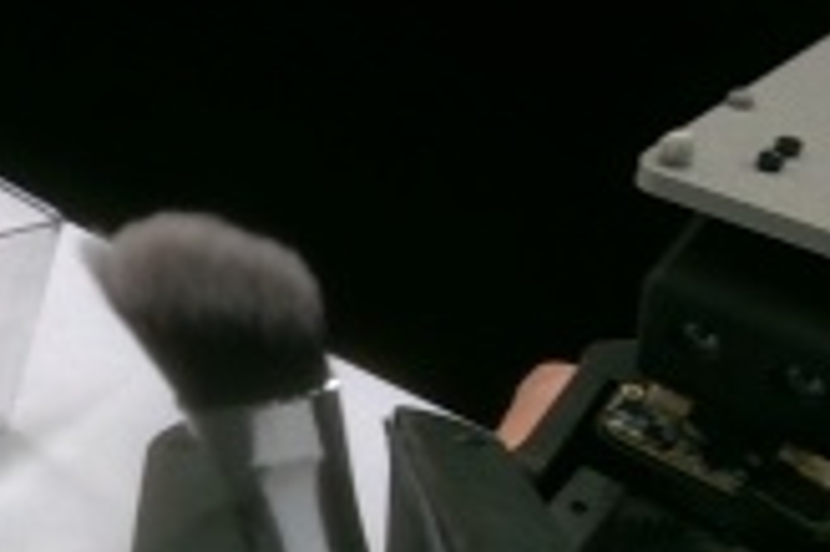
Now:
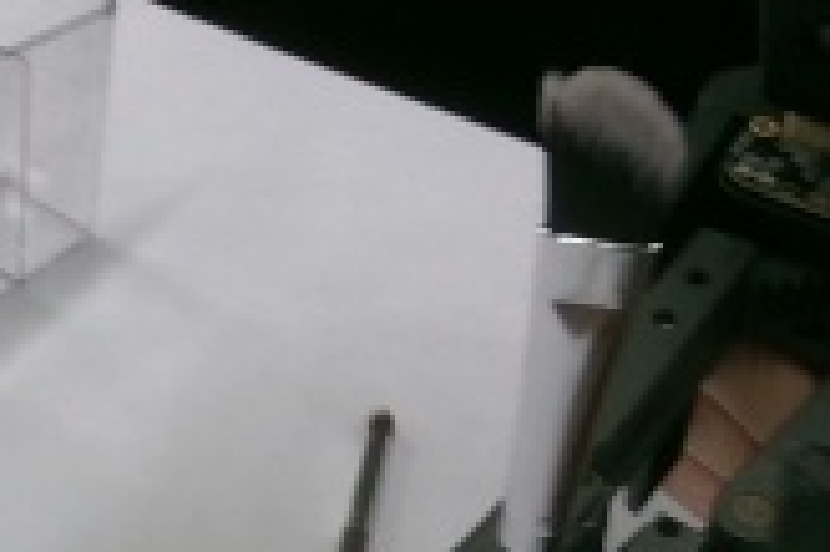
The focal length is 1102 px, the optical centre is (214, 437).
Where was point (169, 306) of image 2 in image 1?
[73, 500]
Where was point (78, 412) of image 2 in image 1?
out of view
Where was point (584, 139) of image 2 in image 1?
moved
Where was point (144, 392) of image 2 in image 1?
out of view
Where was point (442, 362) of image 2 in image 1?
out of view
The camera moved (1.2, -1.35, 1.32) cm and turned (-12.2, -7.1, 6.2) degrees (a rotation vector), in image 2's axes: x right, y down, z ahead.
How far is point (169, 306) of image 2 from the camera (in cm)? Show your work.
Same point in image 1: (73, 500)
Lens distortion: small
With the camera's turn undone = (73, 500) rotated by (12.2, 7.1, -6.2) degrees = (205, 272)
Parallax in x = 205 - 169 = 36 px
Pixels from centre = 205 - 214 = -9 px
Depth = (focal length * move right - pixels from centre * move ahead) / parallax = (1102 * 1.2 - (-9) * 1.32) / 36 = (1322.4 - (-11.88)) / 36 = 1334.28 / 36 = 37.1 cm
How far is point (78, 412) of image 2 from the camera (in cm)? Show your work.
Same point in image 1: out of view, so can't triangulate
Depth ~ 32.4 cm
